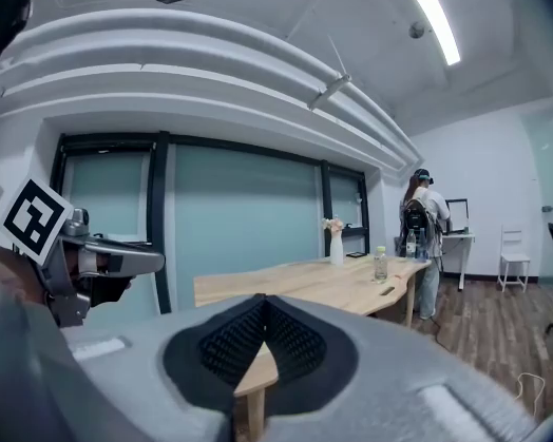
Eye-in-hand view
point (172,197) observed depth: 3.7 ft.
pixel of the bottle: (380,263)
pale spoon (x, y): Pale spoon not found.
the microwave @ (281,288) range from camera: No microwave in this image.
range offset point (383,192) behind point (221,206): 2.8 ft.
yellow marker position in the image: No yellow marker in view.
